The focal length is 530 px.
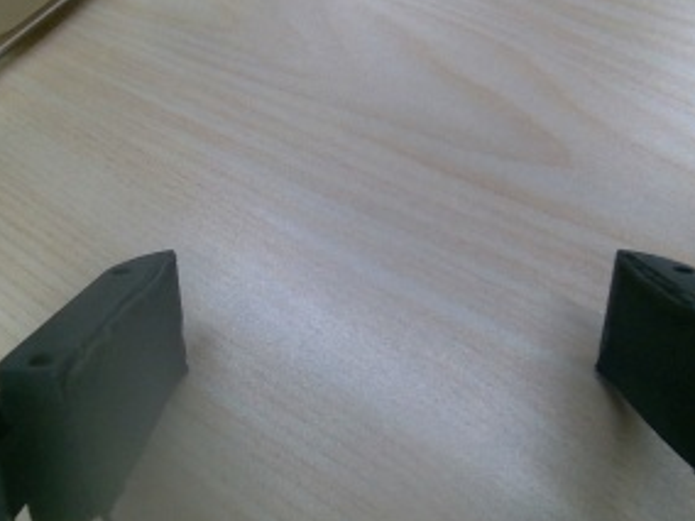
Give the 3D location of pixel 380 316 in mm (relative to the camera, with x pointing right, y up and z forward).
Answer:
(9, -15, 139)

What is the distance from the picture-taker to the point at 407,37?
0.184 m

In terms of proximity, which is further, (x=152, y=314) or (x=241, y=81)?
(x=241, y=81)

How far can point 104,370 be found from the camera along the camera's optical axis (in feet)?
0.245

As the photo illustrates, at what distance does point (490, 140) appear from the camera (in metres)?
0.161

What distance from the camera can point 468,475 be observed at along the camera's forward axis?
0.395 feet

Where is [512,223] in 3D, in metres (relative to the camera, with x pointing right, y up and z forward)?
(0.046, 0.010, 0.148)

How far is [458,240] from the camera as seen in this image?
14.7 cm

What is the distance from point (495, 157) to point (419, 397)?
0.075m

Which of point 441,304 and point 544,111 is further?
point 544,111

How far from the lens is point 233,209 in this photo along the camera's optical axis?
6.22 inches

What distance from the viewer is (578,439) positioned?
0.401 feet

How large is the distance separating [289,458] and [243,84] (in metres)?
0.122

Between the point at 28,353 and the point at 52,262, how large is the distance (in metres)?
0.099

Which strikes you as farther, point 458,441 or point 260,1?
point 260,1

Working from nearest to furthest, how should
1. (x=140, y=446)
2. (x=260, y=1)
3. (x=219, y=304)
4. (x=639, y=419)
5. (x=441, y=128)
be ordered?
(x=140, y=446) → (x=639, y=419) → (x=219, y=304) → (x=441, y=128) → (x=260, y=1)

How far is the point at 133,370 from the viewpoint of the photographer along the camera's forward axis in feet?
0.272

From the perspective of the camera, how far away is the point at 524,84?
0.170m

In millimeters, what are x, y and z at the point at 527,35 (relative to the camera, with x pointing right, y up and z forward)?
(62, 77, 180)

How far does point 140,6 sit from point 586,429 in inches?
8.29

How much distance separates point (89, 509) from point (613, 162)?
5.99 inches

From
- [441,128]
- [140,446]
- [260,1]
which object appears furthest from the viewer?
[260,1]

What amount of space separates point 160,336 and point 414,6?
15.6 cm
